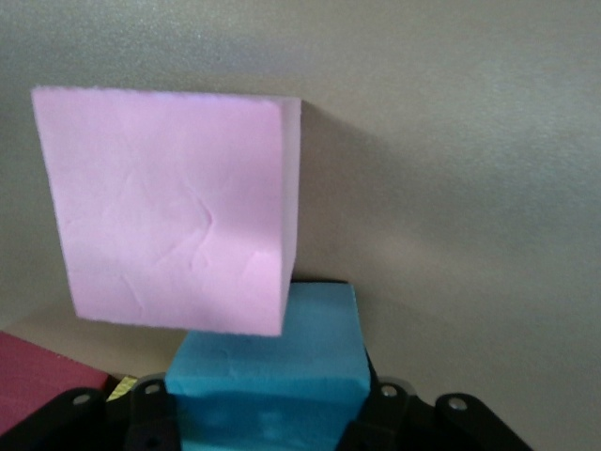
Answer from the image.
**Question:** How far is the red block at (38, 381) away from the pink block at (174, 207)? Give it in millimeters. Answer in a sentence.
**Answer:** The straight-line distance between the red block at (38, 381) and the pink block at (174, 207) is 144 mm.

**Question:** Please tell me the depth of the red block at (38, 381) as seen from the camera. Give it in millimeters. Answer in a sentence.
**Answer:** The red block at (38, 381) is at a depth of 169 mm.

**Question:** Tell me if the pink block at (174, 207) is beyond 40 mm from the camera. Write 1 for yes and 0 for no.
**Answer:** 1

